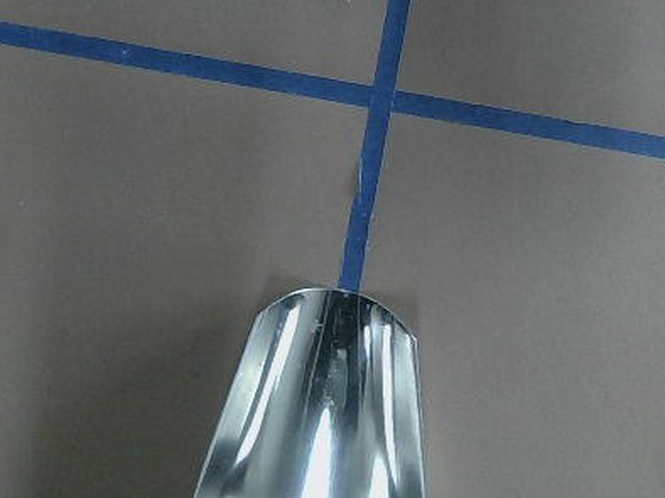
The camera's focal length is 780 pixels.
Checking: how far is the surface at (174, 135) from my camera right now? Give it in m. Approximately 0.355 metres
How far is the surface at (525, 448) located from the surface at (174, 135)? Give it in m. Approximately 0.215 metres
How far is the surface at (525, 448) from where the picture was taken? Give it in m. Approximately 0.361 metres
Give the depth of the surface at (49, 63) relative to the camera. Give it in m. Approximately 0.354 metres
